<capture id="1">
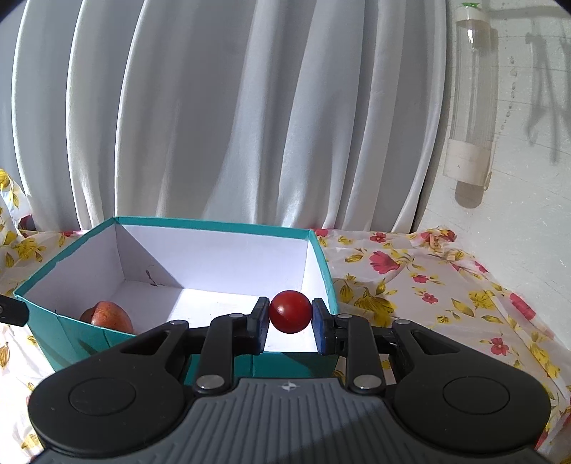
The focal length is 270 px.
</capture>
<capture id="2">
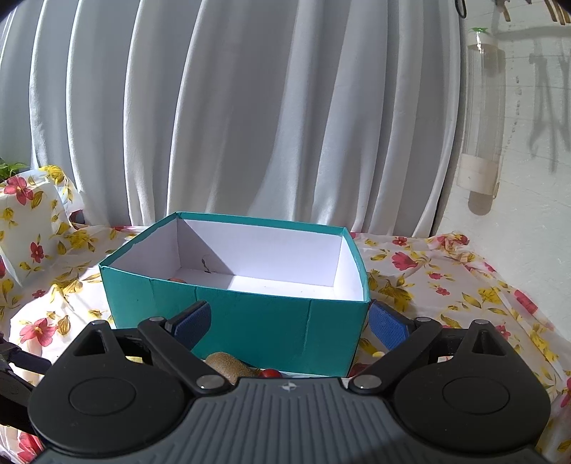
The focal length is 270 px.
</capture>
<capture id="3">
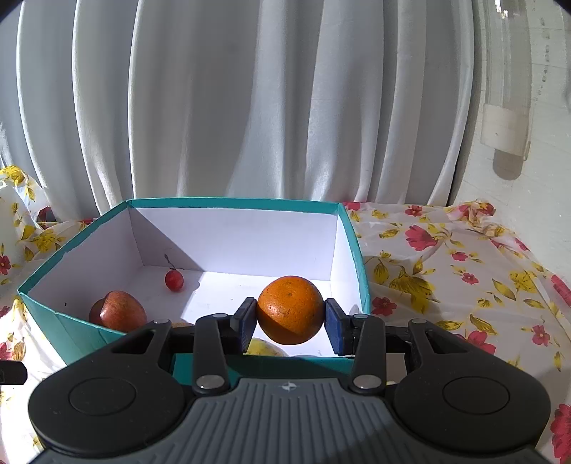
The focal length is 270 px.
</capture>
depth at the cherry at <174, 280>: 31.4 cm
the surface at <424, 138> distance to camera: 50.7 cm
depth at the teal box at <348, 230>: 24.9 cm
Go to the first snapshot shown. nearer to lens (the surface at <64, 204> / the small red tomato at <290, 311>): the small red tomato at <290, 311>
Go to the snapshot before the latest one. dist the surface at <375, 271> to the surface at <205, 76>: 53.9 cm
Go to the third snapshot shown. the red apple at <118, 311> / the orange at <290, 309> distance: 19.4 cm
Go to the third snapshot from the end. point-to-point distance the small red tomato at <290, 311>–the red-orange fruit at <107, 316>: 21.5 cm
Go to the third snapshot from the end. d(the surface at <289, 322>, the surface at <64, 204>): 62.9 cm
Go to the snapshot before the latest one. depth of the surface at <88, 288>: 36.0 cm
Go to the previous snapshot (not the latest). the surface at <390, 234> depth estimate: 71.4 cm
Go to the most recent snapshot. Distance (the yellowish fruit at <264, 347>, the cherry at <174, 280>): 18.1 cm
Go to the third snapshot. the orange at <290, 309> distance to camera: 12.0 cm
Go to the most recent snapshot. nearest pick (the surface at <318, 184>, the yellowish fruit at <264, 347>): the yellowish fruit at <264, 347>
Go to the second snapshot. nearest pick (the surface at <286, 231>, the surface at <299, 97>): the surface at <286, 231>
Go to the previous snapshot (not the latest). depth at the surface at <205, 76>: 46.5 cm
